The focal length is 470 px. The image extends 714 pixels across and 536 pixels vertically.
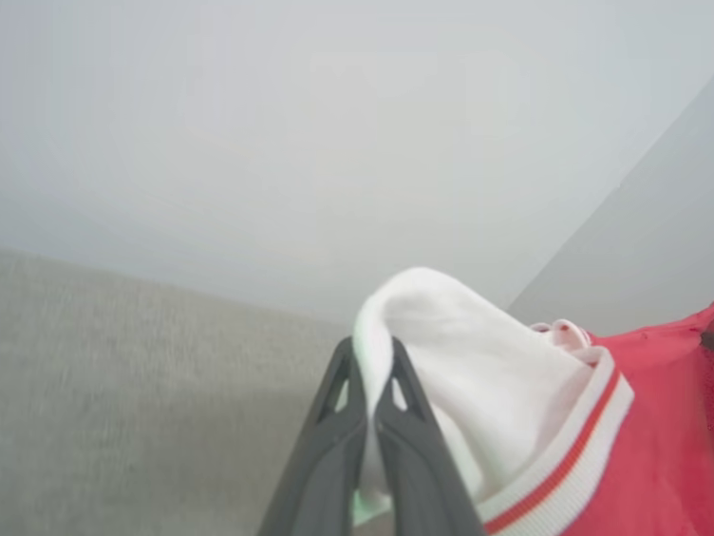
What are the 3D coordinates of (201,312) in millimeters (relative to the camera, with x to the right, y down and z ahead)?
(-98, 27, 298)

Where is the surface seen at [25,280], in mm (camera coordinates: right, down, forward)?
(-178, 7, 251)

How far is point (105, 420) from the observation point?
0.683 feet

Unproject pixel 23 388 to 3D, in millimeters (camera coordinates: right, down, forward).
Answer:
(-145, 52, 203)

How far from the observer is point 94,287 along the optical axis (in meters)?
0.271

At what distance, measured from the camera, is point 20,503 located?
169 mm

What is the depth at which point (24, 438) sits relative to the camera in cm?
18.7

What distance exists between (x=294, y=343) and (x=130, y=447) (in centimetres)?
12.7

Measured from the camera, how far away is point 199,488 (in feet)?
0.667

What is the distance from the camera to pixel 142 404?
0.732ft

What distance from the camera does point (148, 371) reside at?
240 millimetres

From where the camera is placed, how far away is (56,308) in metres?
0.246

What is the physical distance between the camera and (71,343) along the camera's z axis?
233 millimetres

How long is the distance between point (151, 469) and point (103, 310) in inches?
3.97
